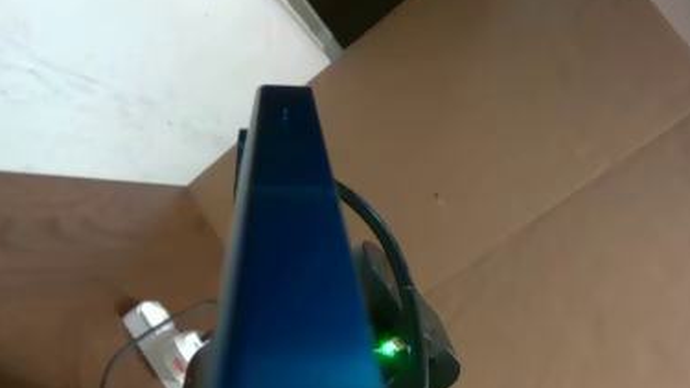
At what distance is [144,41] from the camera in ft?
2.034

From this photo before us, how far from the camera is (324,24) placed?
38.10 inches

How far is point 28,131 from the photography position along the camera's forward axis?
0.610 meters

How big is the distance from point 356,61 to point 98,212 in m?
0.499

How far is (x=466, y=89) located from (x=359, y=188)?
0.228 metres

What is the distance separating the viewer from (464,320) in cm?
95.9

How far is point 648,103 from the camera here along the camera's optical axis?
919mm

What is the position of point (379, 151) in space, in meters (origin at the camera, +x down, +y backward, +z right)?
(-0.068, -1.011, 0.054)

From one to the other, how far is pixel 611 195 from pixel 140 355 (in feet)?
2.283

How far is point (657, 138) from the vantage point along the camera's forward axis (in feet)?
2.996

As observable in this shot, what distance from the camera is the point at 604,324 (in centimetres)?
91.3

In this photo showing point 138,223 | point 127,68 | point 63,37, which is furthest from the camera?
point 138,223

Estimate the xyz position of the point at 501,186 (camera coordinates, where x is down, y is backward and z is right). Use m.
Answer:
(-0.009, -0.962, 0.236)

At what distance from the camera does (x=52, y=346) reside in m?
0.535

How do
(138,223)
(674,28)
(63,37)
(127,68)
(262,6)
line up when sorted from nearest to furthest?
(63,37), (127,68), (262,6), (138,223), (674,28)

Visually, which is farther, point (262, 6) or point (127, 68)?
point (262, 6)

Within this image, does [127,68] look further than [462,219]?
No

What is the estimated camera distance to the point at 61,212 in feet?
2.287

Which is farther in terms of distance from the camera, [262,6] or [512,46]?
[512,46]

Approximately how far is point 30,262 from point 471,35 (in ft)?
2.403

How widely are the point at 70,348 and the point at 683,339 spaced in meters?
0.811

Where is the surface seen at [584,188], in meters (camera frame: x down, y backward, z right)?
(-0.006, -0.932, 0.346)

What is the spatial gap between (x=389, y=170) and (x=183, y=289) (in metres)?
0.387
